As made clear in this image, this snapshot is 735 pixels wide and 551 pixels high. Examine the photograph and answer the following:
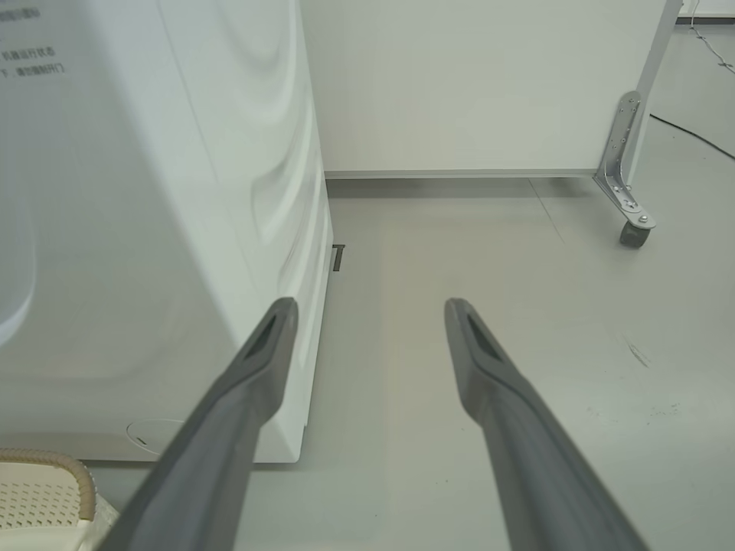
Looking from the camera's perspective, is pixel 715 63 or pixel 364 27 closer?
pixel 364 27

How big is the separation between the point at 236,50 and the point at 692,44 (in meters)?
2.495

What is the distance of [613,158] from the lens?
74.2 cm

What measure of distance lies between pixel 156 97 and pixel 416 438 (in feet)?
1.358

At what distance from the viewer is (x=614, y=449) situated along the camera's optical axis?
0.421 metres

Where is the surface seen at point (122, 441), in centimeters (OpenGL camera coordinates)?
(-24.2, -16.4, -35.9)

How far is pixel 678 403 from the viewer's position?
460 mm

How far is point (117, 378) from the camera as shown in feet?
0.929

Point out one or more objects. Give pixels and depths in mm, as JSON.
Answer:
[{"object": "washing machine", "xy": [95, 229], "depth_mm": 189}, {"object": "castor", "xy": [635, 229], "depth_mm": 666}]

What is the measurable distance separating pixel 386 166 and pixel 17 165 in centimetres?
66.7

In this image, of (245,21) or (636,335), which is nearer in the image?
(245,21)

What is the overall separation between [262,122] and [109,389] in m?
0.252

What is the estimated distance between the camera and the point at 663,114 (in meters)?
1.177

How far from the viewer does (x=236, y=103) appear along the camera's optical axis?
0.838 feet

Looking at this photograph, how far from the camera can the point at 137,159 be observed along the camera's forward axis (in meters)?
0.165

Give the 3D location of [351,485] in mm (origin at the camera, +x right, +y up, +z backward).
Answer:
(-17, -224, -401)

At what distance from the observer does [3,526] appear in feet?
1.159

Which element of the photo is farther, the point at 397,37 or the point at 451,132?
the point at 451,132
